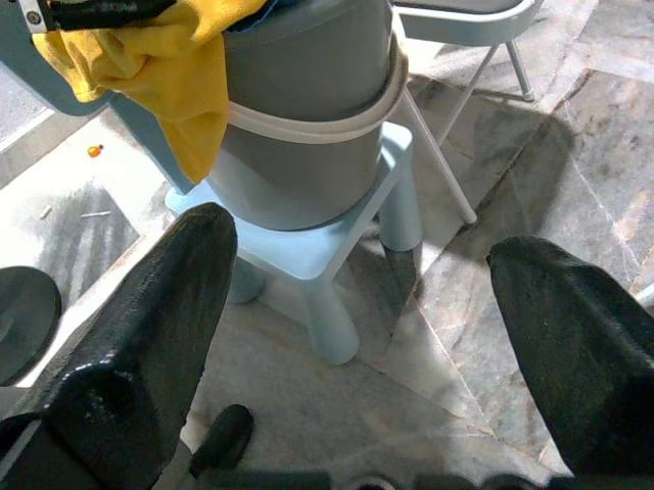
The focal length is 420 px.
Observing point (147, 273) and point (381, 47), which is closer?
point (147, 273)

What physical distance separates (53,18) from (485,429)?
72.2 cm

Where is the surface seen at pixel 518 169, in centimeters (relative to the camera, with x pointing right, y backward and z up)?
(42.2, -89.3, 15.5)

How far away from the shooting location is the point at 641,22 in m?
1.080

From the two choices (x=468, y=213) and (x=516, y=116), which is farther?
(x=516, y=116)

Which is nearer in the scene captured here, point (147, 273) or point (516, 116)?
point (147, 273)

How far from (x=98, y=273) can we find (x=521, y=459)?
0.889m

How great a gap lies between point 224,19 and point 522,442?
693 mm

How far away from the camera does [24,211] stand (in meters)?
1.033

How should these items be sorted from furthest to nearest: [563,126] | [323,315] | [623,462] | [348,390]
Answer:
[563,126] > [348,390] > [323,315] > [623,462]

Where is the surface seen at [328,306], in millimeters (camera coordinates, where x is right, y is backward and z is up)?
(4, -612, -98)

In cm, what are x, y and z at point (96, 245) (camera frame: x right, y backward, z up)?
(-52.8, -94.3, -1.0)

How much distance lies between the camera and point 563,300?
72 mm

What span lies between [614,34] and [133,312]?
1.397m

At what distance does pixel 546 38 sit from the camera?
43.33 inches

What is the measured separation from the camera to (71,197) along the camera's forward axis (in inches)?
40.67

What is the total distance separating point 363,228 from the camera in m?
0.599

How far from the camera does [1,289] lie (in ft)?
2.935

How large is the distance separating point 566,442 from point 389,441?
656 millimetres

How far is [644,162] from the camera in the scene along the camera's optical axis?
861mm

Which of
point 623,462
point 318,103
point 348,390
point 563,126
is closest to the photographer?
point 623,462

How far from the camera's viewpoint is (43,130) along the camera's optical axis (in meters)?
1.122

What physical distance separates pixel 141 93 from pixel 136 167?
867 mm
